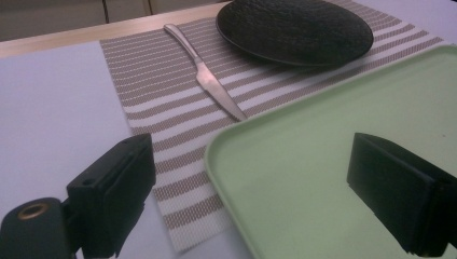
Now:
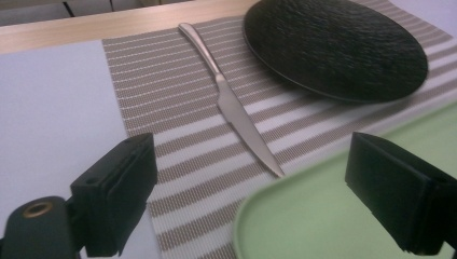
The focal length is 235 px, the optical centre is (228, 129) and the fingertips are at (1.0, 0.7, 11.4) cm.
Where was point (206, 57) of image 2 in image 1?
[186, 47]
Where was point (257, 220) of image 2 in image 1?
[226, 155]
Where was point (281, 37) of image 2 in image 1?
[251, 28]
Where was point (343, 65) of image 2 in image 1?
[303, 45]
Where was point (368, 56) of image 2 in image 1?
[325, 37]
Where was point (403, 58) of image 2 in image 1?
[354, 36]
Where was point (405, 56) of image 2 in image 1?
[356, 34]
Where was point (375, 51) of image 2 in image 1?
[331, 33]
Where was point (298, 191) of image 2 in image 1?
[261, 133]
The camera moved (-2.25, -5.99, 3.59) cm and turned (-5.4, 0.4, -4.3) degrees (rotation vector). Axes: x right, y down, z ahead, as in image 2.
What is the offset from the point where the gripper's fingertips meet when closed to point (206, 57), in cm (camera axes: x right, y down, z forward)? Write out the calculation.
Match in image 1: (186, 47)
Lens distortion: small
With the camera's turn undone = (186, 47) rotated by (5.4, -0.4, 4.3) degrees = (190, 18)
Shift in y = 18 − 57 = -39 px
Pixels from centre = 18 − 129 = -111 px
Depth = (focal length × move down − pixels from centre × move ahead) / shift = (235 × (-5.99) − (-111) × 3.59) / (-39) = (-1407.65 − (-398.49)) / (-39) = -1009.16 / (-39) = 25.9 cm
Right of the camera = (x − centre x) × depth / focal length = (206 − 228) × 25.9 / 235 = -2.4 cm
Down from the camera = (y − centre y) × depth / focal length = (57 − 129) × 25.9 / 235 = -7.9 cm
Offset = (right, down, depth) − fingertips = (-2.4, -7.9, 25.9) − (1.0, 0.7, 11.4) = (-3.4, -8.6, 14.5) cm
Between the fingers? no
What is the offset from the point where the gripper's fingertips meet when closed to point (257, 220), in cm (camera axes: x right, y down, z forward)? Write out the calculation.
Match in image 1: (226, 155)
Lens distortion: small
With the camera's turn undone = (226, 155) rotated by (5.4, -0.4, 4.3) degrees = (223, 132)
Shift in y = 132 − 220 = -88 px
Pixels from centre = 132 − 129 = 3 px
Depth = (focal length × move down − pixels from centre × move ahead) / shift = (235 × (-5.99) − 3 × 3.59) / (-88) = (-1407.65 − 10.77) / (-88) = -1418.42 / (-88) = 16.1 cm
Right of the camera = (x − centre x) × depth / focal length = (257 − 228) × 16.1 / 235 = 2.0 cm
Down from the camera = (y − centre y) × depth / focal length = (220 − 129) × 16.1 / 235 = 6.2 cm
Offset = (right, down, depth) − fingertips = (2.0, 6.2, 16.1) − (1.0, 0.7, 11.4) = (1.0, 5.5, 4.7) cm
Between the fingers? no
